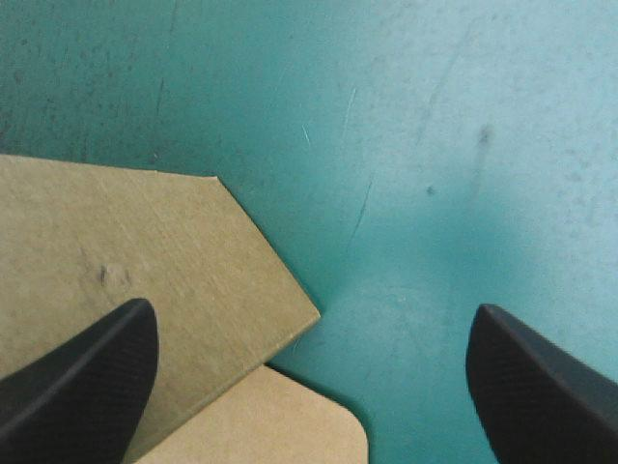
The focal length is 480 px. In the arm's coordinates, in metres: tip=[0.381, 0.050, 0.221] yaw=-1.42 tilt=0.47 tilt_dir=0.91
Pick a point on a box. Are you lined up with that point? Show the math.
Box: pixel (145, 251)
Going straight down, the gripper lands at: (395, 263)
Offset right in the picture ≈ -0.079 m
Offset up in the picture ≈ 0.013 m
Picture right, in the arm's axes = (cos(yaw), sin(yaw)) = (cos(-1.42), sin(-1.42)) = (0.150, -0.989)
Picture up, in the arm's axes = (-sin(yaw), cos(yaw)) = (0.989, 0.150)
Move = offset right × picture right + offset up × picture up = -0.079 × (0.150, -0.989) + 0.013 × (0.989, 0.150) = (0.001, 0.080) m
Target = tip + move = (0.381, 0.050) + (0.001, 0.080) = (0.382, 0.130) m
Length of the move = √(0.001² + 0.080²) = 0.080 m
Lined up (within 0.02 m)? 0.080 ≥ 0.02, so no
